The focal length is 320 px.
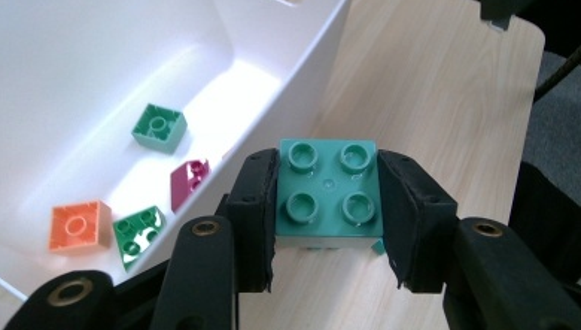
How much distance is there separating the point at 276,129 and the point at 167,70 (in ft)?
0.663

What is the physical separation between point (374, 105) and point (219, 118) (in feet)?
0.515

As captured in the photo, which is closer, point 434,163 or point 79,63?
point 79,63

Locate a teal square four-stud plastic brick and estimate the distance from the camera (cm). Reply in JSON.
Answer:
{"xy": [328, 196], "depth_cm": 10.3}

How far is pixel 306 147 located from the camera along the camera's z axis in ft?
0.357

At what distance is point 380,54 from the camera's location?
368mm

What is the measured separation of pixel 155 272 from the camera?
68 millimetres

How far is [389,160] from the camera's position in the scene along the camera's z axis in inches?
3.75

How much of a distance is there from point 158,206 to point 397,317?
20.2 cm

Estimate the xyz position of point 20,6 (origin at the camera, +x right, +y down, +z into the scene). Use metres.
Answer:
(-0.164, -0.096, 0.200)

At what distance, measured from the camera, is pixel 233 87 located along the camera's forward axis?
32.0 cm

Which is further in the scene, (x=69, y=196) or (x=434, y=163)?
(x=434, y=163)

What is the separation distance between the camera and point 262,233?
0.076 metres

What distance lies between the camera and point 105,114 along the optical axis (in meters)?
0.287

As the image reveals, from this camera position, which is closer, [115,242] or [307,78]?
[307,78]

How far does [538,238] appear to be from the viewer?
0.337 m

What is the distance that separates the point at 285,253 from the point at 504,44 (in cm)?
37.9

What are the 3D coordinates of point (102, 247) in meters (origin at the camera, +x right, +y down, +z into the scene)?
(-0.130, 0.057, 0.227)
